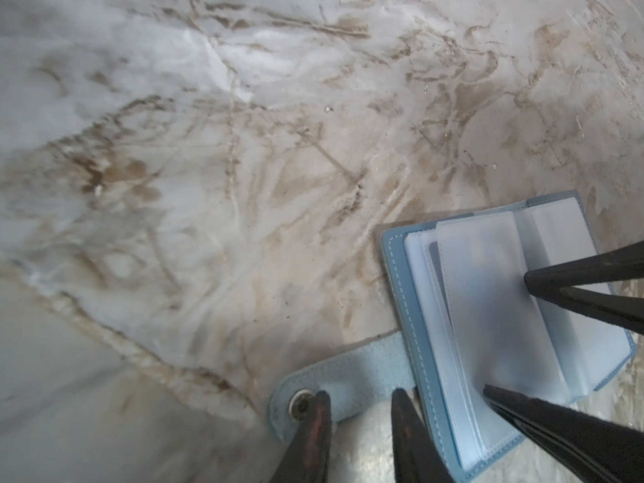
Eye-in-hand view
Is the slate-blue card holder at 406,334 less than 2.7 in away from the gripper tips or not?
Yes.

